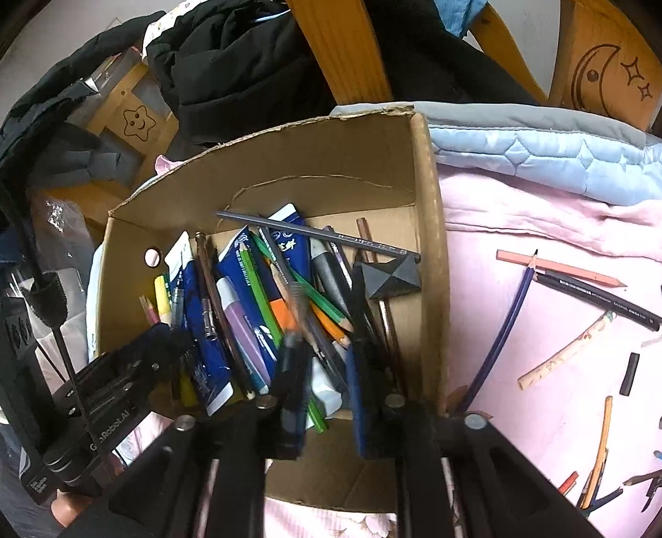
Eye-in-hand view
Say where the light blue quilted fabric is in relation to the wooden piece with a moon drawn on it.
The light blue quilted fabric is next to the wooden piece with the moon drawing, just below it in the view.
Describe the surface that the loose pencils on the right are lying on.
They are lying on a soft, pale pink fabric surface.
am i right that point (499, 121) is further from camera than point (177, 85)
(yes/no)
no
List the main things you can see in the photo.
A cardboard box, assorted pencils and pens, blue packages, pink and light blue fabric, dark clothing, wooden furniture parts and a black gripper are in view.
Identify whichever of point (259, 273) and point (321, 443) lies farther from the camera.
point (259, 273)
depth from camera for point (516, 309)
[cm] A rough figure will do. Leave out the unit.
16
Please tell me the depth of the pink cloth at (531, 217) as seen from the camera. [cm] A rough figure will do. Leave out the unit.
16
